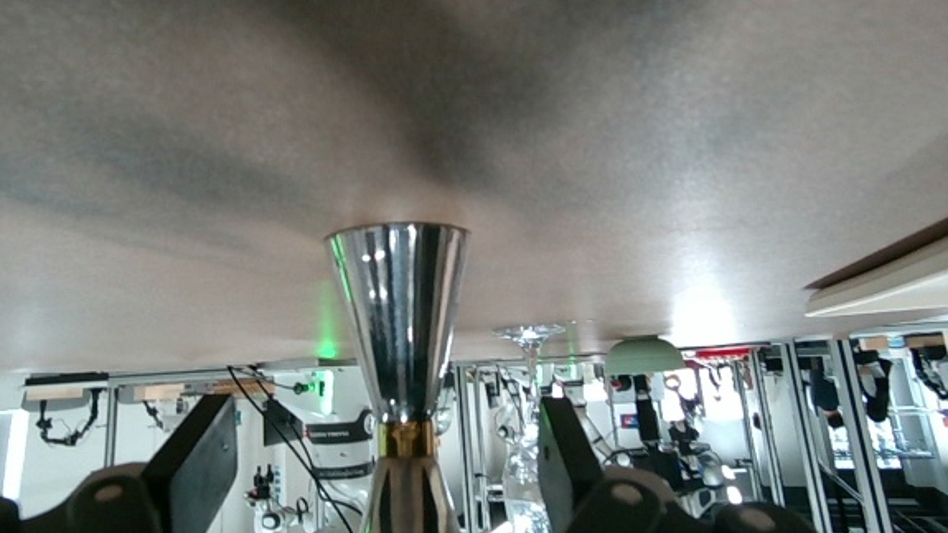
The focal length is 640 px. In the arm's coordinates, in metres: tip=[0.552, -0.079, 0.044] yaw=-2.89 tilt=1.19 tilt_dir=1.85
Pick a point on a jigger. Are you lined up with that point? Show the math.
Jigger: pixel (398, 294)
Where the gripper would land, going straight down: (385, 443)
Offset right in the picture ≈ 0.007 m
Offset up in the picture ≈ 0.020 m
Picture right, in the arm's axes = (cos(yaw), sin(yaw)) = (cos(-2.89), sin(-2.89)) = (-0.969, -0.249)
Picture up, in the arm's axes = (-sin(yaw), cos(yaw)) = (0.249, -0.969)
Move = offset right × picture right + offset up × picture up = 0.007 × (-0.969, -0.249) + 0.020 × (0.249, -0.969) = (-0.002, -0.021) m
New position = tip + move = (0.552, -0.079) + (-0.002, -0.021) = (0.550, -0.100) m
Length of the move = √((-0.002)² + (-0.021)²) = 0.021 m
Lined up (within 0.02 m)? 0.021 ≥ 0.02, so no
